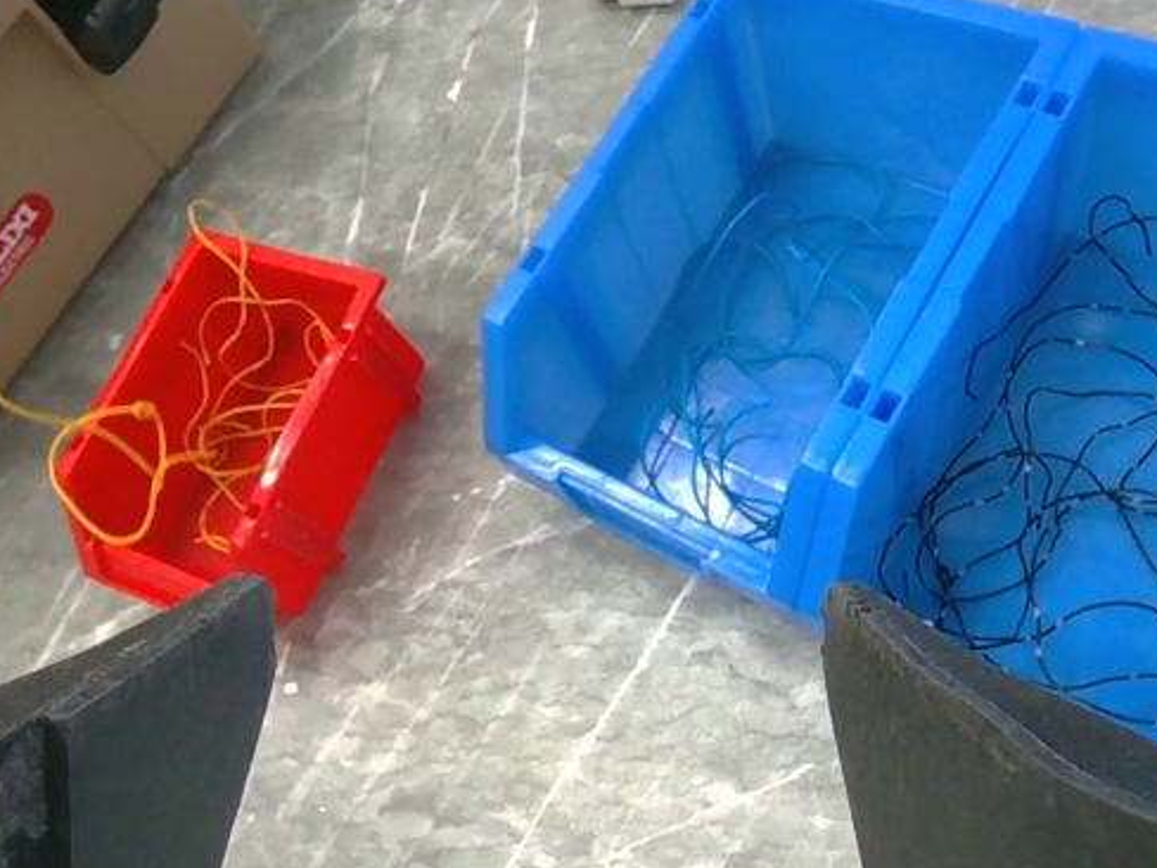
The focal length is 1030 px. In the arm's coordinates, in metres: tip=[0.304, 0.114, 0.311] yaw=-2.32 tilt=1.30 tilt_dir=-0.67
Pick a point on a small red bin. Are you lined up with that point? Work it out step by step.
Small red bin: at (288, 522)
Where the gripper would land if lowered straight down: (790, 810)
Gap right in the image: about -0.206 m
Gap up in the image: about 0.123 m
Image right, in the arm's axes = (cos(yaw), sin(yaw)) = (cos(-2.32), sin(-2.32)) = (-0.681, -0.732)
Image up, in the arm's axes = (-sin(yaw), cos(yaw)) = (0.732, -0.681)
Move = gap right * image right + gap up * image up = -0.206 * (-0.681, -0.732) + 0.123 * (0.732, -0.681) = (0.230, 0.067) m
Goal = tip + move = (0.304, 0.114) + (0.230, 0.067) = (0.534, 0.181) m
Distance to move = sqrt(0.230^2 + 0.067^2) = 0.240 m
Lined up (within 0.02 m)? 0.240 >= 0.02, so no
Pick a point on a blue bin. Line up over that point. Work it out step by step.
Blue bin: at (707, 302)
Where the gripper would land if lowered straight down: (790, 810)
Gap right in the image: about -0.020 m
Gap up in the image: about 0.239 m
Image right, in the arm's axes = (cos(yaw), sin(yaw)) = (cos(-2.32), sin(-2.32)) = (-0.681, -0.732)
Image up, in the arm's axes = (-sin(yaw), cos(yaw)) = (0.732, -0.681)
Move = gap right * image right + gap up * image up = -0.020 * (-0.681, -0.732) + 0.239 * (0.732, -0.681) = (0.189, -0.148) m
Goal = tip + move = (0.304, 0.114) + (0.189, -0.148) = (0.493, -0.034) m
Distance to move = sqrt(0.189^2 + (-0.148)^2) = 0.240 m
Lined up before moving (within 0.02 m)? 0.240 >= 0.02, so no
